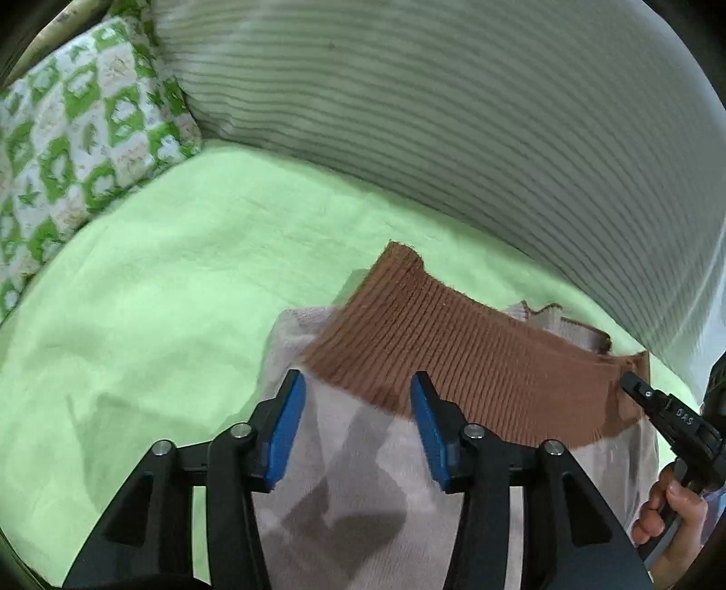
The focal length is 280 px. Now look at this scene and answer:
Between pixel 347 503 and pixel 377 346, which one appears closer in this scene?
pixel 347 503

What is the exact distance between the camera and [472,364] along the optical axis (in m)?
0.139

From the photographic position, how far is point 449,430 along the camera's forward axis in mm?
74

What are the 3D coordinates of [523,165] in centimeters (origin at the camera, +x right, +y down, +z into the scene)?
(10.7, -8.9, 14.7)

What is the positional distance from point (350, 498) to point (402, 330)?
86 mm

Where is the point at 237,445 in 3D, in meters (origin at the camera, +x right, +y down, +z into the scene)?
(-0.033, 0.040, 0.063)

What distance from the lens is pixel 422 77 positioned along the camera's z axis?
13.6 centimetres

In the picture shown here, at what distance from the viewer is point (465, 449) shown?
66mm

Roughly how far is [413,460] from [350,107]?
225 millimetres

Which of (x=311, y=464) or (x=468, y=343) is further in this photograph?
(x=468, y=343)

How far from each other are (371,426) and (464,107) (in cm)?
19.1

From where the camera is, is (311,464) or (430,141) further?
(430,141)

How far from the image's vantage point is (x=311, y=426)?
4.44 inches

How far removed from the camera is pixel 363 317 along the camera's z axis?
0.137 meters

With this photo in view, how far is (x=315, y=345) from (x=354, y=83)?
7.05 inches

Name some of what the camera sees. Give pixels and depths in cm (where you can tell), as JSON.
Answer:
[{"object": "large grey striped cushion", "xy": [454, 126], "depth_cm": 15.3}, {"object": "beige knit sweater", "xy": [386, 490], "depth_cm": 10.3}, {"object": "green-and-white patterned pillow", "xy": [77, 135]}, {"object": "light green sheet", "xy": [173, 294]}]

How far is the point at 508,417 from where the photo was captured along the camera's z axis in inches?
4.96

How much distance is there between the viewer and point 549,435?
12.4 cm
